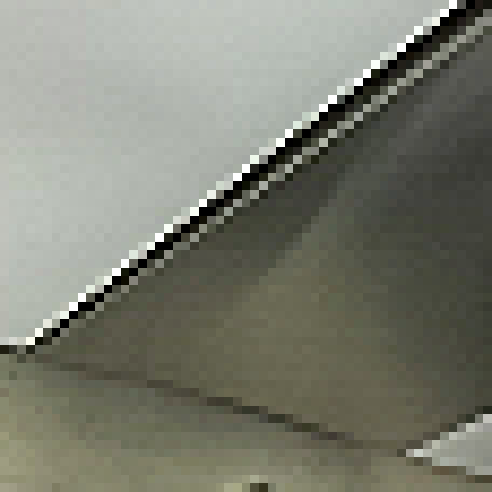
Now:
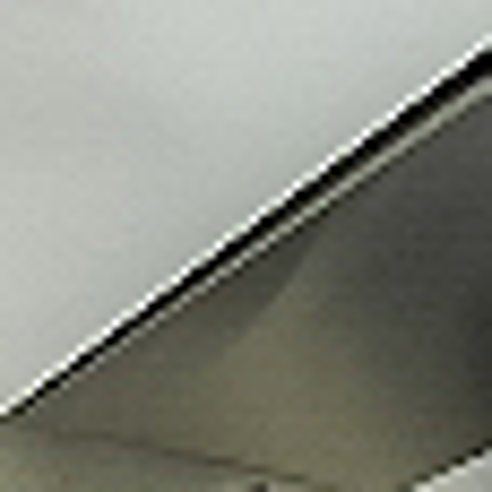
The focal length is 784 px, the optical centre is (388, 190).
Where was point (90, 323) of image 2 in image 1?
[112, 255]
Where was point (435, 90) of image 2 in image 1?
[459, 11]
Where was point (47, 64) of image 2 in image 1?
out of view
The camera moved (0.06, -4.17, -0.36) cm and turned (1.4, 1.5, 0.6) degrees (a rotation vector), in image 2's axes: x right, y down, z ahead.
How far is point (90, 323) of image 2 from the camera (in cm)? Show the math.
Same point in image 1: (112, 255)
Lens distortion: small
Without the rotation = (112, 255) rotated by (-1.4, -1.5, -0.6) degrees = (89, 278)
Shift in y = 278 - 323 = -45 px
Pixels from centre = 278 - 190 = 88 px
Depth = (focal length * move down - pixels from centre * move ahead) / shift = (784 * (-4.17) - 88 * (-0.36)) / (-45) = (-3269.28 - (-31.68)) / (-45) = -3237.6 / (-45) = 71.9 cm
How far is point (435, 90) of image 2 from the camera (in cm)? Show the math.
Same point in image 1: (459, 11)
Lens distortion: small
Without the rotation = (459, 11) rotated by (-1.4, -1.5, -0.6) degrees = (436, 31)
Shift in y = 31 - 90 = -59 px
Pixels from centre = 31 - 190 = -159 px
Depth = (focal length * move down - pixels from centre * move ahead) / shift = (784 * (-4.17) - (-159) * (-0.36)) / (-59) = (-3269.28 - 57.24) / (-59) = -3326.52 / (-59) = 56.4 cm
